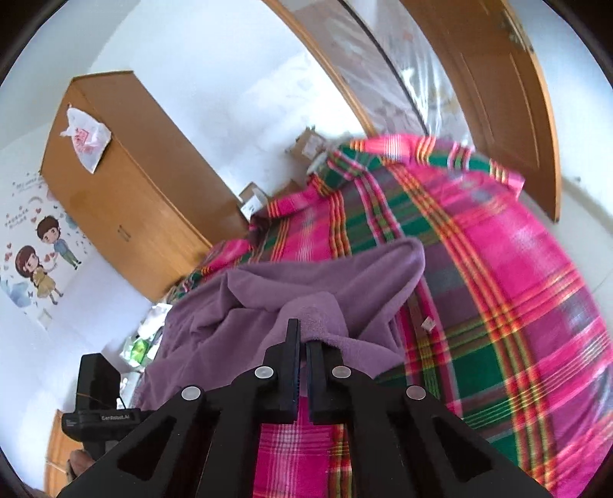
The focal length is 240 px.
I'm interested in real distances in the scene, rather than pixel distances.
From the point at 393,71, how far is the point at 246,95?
39.48 inches

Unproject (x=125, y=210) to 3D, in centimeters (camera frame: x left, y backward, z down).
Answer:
(96.9, -97.4, -28.8)

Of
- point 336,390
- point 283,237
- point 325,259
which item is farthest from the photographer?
point 283,237

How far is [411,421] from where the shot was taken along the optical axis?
53mm

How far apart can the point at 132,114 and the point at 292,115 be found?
95.3 centimetres

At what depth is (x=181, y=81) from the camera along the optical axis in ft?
3.292

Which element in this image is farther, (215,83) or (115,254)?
(115,254)

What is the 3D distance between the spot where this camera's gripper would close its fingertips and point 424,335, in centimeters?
11.4

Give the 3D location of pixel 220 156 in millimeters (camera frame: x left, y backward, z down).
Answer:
(560, -1367, -707)

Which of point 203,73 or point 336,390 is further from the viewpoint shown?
point 203,73

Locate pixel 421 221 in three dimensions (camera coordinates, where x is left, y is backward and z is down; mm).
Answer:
(-149, -274, -54)

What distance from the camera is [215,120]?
3.959 feet

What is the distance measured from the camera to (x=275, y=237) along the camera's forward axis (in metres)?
0.505

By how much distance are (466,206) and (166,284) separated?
1.534 meters

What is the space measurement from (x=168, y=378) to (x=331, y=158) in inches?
21.20

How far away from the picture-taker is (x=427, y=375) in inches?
5.96

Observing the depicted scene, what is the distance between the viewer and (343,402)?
2.74 inches

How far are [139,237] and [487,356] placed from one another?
1449mm

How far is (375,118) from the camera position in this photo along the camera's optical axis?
1365 millimetres

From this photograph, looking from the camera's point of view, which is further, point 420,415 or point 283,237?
point 283,237

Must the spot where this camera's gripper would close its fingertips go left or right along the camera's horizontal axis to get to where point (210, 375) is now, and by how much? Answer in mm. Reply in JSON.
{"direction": "left", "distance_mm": 120}

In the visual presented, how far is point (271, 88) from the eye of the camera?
1083 millimetres

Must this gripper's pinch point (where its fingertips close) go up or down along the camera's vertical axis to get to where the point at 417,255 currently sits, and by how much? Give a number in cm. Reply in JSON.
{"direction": "up", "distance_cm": 4.4}

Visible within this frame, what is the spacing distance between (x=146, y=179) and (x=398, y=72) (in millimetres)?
1685

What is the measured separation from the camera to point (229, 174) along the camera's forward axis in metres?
1.453

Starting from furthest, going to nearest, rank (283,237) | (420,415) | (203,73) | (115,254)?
(115,254), (203,73), (283,237), (420,415)

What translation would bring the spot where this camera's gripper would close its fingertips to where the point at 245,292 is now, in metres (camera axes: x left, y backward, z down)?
(0.079, -0.172, 0.001)
